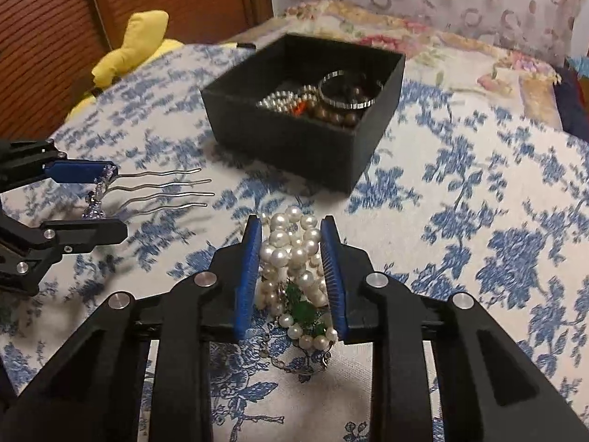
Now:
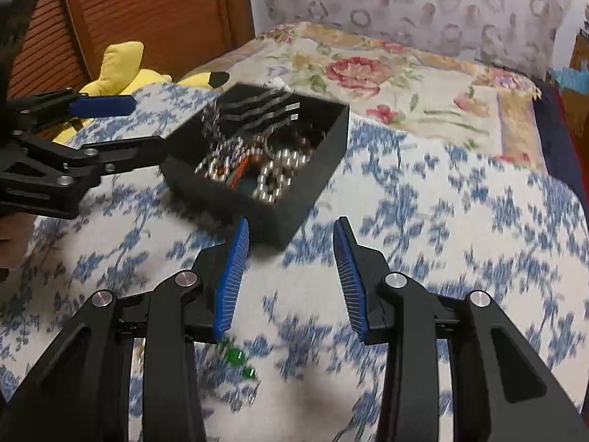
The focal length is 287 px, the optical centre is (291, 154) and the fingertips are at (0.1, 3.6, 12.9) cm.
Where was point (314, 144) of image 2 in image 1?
[370, 94]
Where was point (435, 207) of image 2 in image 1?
[490, 158]
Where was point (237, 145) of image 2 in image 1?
[288, 92]
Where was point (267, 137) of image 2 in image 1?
[319, 86]
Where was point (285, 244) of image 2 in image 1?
[350, 188]
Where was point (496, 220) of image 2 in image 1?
[545, 175]
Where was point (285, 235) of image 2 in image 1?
[354, 176]
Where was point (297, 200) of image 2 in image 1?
[366, 138]
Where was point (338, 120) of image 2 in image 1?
[396, 68]
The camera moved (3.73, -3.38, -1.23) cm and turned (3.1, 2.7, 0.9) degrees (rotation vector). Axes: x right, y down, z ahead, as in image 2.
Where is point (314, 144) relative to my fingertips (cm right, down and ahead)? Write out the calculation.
In image 1: (370, 94)
Lens distortion: small
Corrected for the turn = (370, 94) rotated by (-3.1, -2.7, -0.9) degrees = (354, 110)
Shift in x = 354 - 314 = 40 px
Pixels from centre = 354 - 291 = 63 px
Depth = (focal length * move right - pixels from centre * move ahead) / shift = (287 * 3.73 - 63 * (-1.23)) / 40 = (1070.51 - (-77.49)) / 40 = 1148 / 40 = 28.7 cm
Right of the camera = (x - centre x) * depth / focal length = (314 - 291) * 28.7 / 287 = 2.3 cm
Down from the camera = (y - centre y) * depth / focal length = (144 - 154) * 28.7 / 287 = -1.0 cm
From the fingertips = (right, down, depth) - fingertips = (2.3, -1.0, 28.7) - (0.1, 3.6, 12.9) = (2.2, -4.6, 15.8) cm
Between the fingers? no
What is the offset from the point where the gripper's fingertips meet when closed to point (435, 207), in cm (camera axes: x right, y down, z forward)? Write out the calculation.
In image 1: (490, 158)
Lens distortion: too large to triangulate
Depth: about 22.5 cm
Right of the camera: about 12.7 cm
Down from the camera: about 4.6 cm
From the fingertips = (right, down, depth) - fingertips = (12.7, 4.6, 22.5) - (0.1, 3.6, 12.9) = (12.6, 1.0, 9.6) cm
Between the fingers? no
